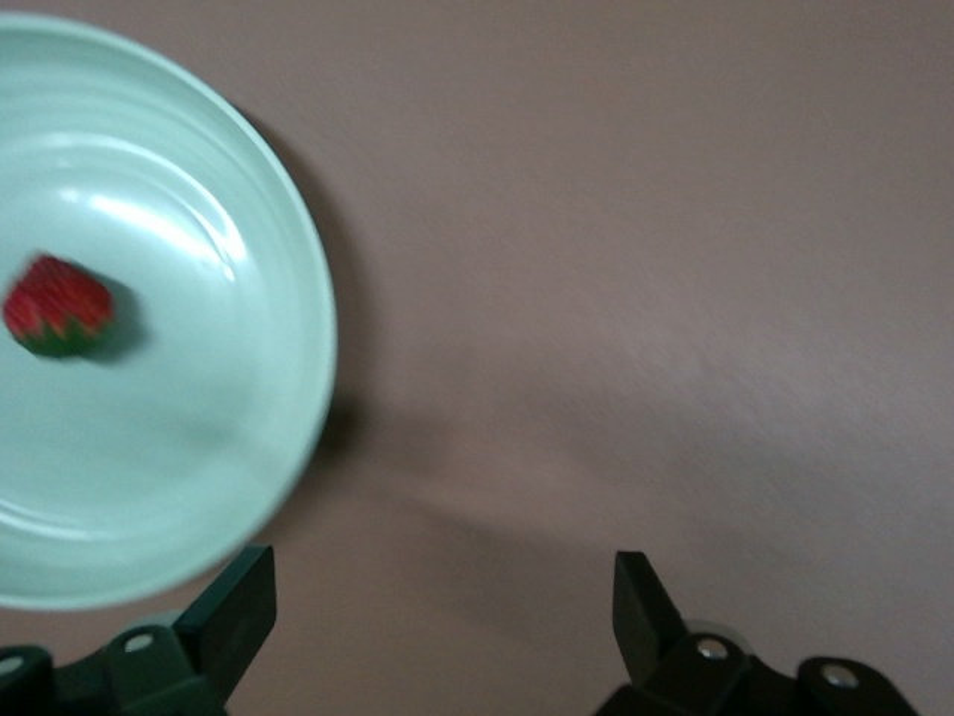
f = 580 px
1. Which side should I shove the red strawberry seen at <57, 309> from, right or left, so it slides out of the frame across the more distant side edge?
left
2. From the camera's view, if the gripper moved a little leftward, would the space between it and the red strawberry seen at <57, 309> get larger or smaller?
smaller
